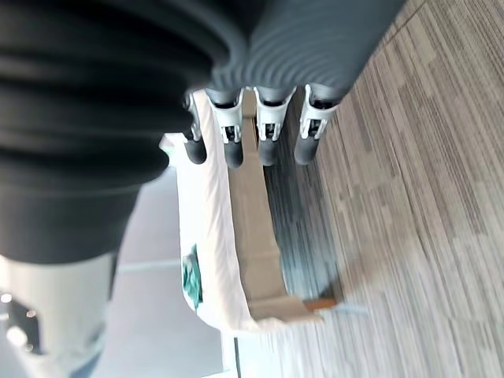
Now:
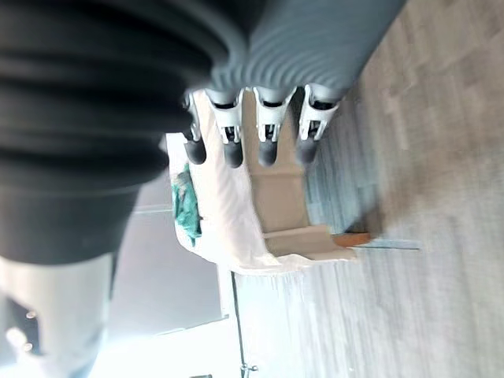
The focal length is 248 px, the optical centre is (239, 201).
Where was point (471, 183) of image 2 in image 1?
[391, 271]
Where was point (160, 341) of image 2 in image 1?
out of view
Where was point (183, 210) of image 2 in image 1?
[189, 282]
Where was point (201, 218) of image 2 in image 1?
[203, 291]
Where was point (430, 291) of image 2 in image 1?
[377, 350]
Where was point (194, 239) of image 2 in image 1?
[197, 305]
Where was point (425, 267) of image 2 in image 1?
[372, 330]
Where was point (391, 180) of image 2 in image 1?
[345, 260]
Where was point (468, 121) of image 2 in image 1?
[384, 228]
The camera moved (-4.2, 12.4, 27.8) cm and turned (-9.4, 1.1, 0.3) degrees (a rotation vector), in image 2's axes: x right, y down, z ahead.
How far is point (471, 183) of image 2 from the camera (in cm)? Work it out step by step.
Match in image 1: (391, 271)
Lens distortion: small
With the camera's turn undone = (391, 271) rotated by (9.4, -1.1, -0.3) degrees = (380, 227)
Shift in x = 380 − 471 = -91 px
Pixels from centre = 380 − 239 = 141 px
Depth = (focal length × move right − pixels from centre × move ahead) ÷ shift = (248 × (-4.2) − 141 × 27.8) ÷ (-91) = (-1041.6 − 3919.8) ÷ (-91) = -4961.4 ÷ (-91) = 54.5 cm
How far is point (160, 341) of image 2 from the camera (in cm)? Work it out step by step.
Match in image 1: out of view, so can't triangulate
Depth by eye ≈ 183.4 cm
